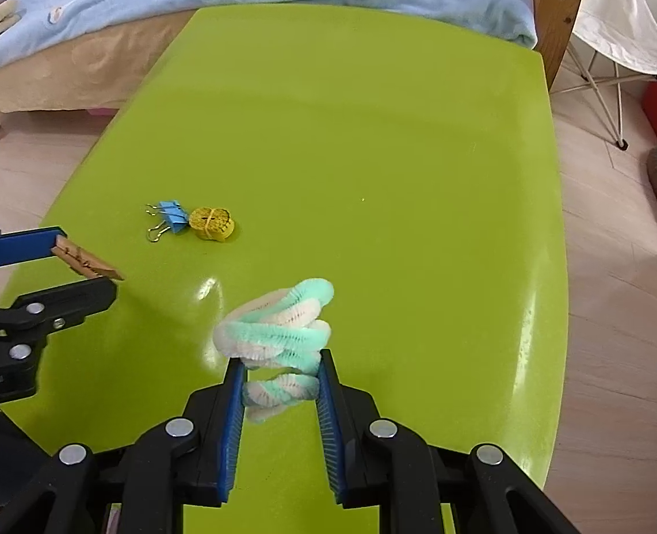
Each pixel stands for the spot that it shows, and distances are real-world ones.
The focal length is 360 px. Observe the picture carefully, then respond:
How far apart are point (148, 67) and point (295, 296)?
0.71m

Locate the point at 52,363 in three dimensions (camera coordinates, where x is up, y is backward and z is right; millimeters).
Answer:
(-70, -189, -194)

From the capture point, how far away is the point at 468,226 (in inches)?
9.35

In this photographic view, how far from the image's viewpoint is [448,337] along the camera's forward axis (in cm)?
20.3

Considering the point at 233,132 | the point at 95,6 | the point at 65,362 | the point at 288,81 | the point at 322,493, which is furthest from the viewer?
the point at 95,6

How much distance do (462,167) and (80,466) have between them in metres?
0.29

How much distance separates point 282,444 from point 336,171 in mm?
189

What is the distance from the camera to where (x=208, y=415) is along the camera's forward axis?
0.08 meters

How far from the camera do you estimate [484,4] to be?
346 millimetres

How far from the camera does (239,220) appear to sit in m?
0.24

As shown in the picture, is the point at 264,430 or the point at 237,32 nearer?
the point at 264,430

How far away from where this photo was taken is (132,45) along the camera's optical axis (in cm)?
52.0

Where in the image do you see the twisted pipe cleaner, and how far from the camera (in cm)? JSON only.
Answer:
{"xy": [278, 328], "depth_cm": 10.1}

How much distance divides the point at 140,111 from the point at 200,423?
0.34 m

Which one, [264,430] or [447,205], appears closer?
[264,430]

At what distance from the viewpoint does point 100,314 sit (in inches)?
8.15

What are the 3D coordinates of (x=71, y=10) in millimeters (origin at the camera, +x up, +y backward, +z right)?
(573, -459, -525)

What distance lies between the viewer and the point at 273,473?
16.7 cm
